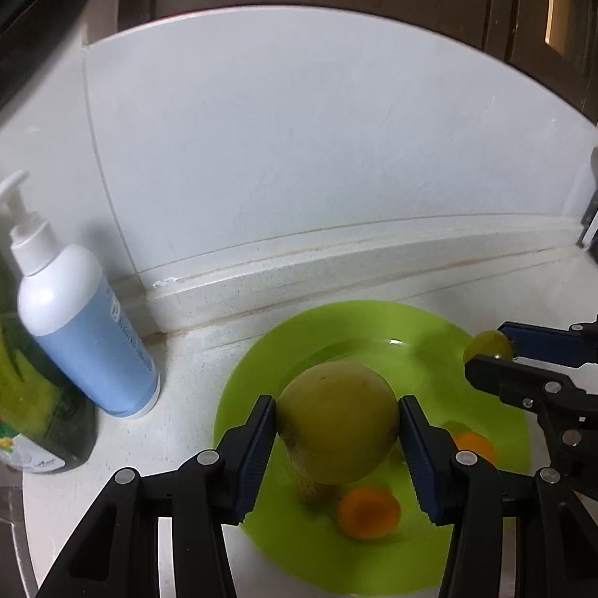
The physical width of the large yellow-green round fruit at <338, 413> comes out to 4.4 cm.
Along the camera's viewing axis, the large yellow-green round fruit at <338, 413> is 9.6 cm out.
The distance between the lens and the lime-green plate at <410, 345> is 23.5 cm.
